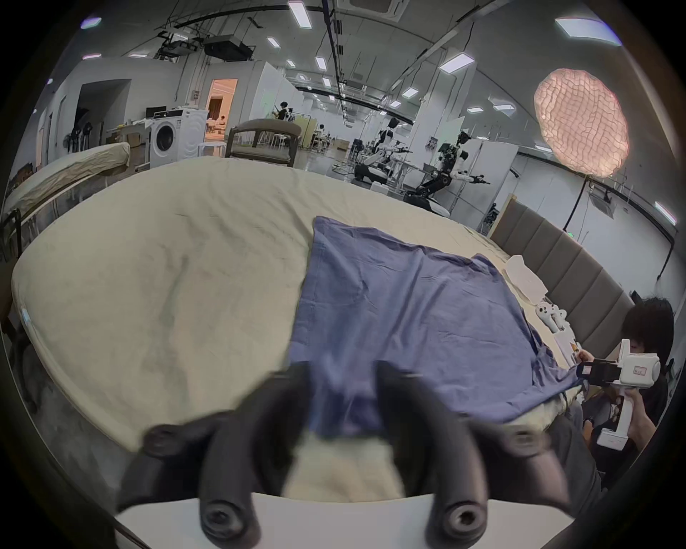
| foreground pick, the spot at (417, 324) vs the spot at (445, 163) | The spot at (417, 324) |
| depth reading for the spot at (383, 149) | 349 centimeters |
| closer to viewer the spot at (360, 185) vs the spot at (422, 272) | The spot at (422, 272) |
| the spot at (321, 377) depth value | 18 centimeters |
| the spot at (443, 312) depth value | 34 centimeters |
